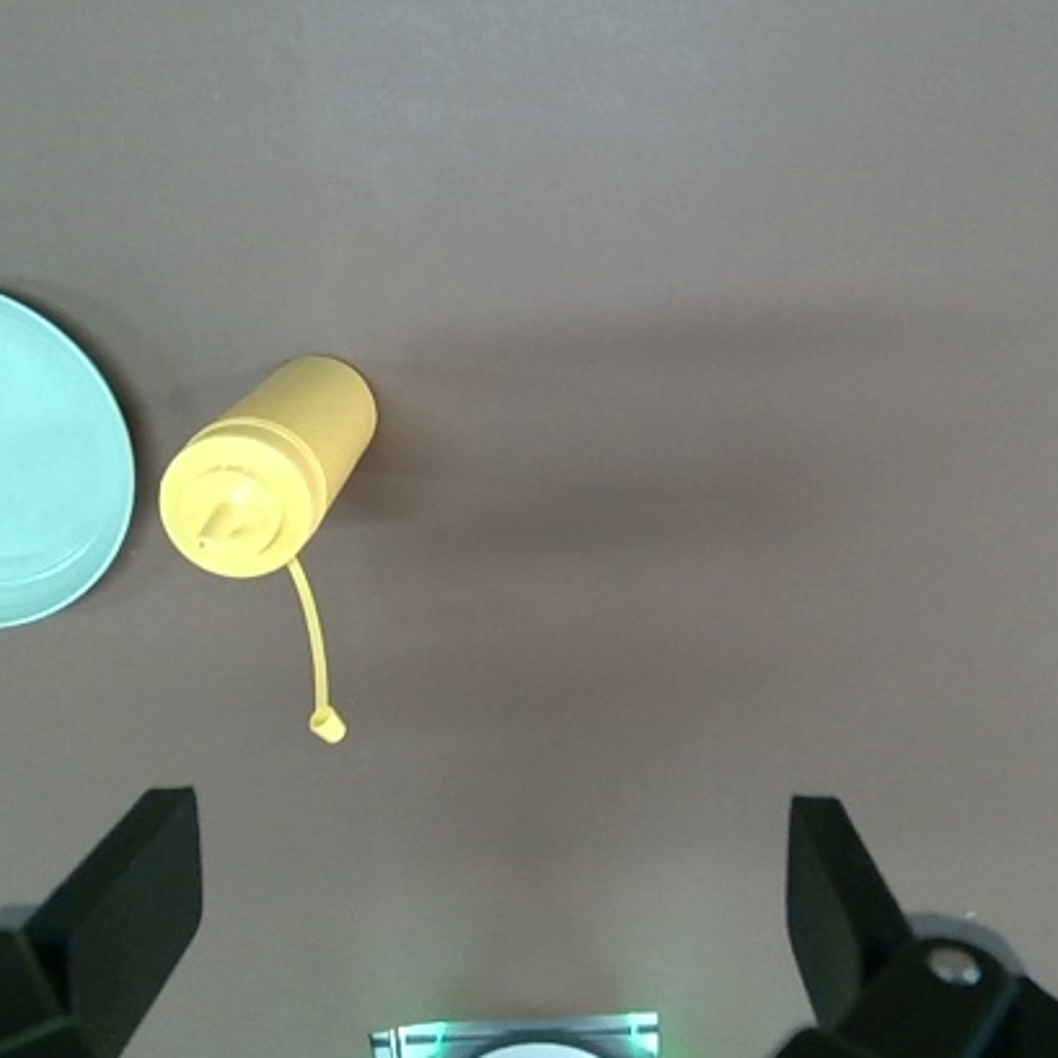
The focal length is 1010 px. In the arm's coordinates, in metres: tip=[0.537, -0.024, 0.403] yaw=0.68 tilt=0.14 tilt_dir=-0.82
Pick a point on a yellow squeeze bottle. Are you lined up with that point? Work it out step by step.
Yellow squeeze bottle: pixel (249, 487)
Where the gripper would land: (535, 376)
Offset right in the picture ≈ -0.111 m
Offset up in the picture ≈ -0.013 m
Picture right, in the arm's axes = (cos(yaw), sin(yaw)) = (cos(0.68), sin(0.68)) = (0.778, 0.629)
Picture up, in the arm's axes = (-sin(yaw), cos(yaw)) = (-0.629, 0.778)
Move = offset right × picture right + offset up × picture up = -0.111 × (0.778, 0.629) + (-0.013) × (-0.629, 0.778) = (-0.078, -0.080) m
New position = tip + move = (0.537, -0.024) + (-0.078, -0.080) = (0.459, -0.104) m
Length of the move = √((-0.078)² + (-0.080)²) = 0.112 m
Lined up (within 0.02 m)? 0.112 ≥ 0.02, so no
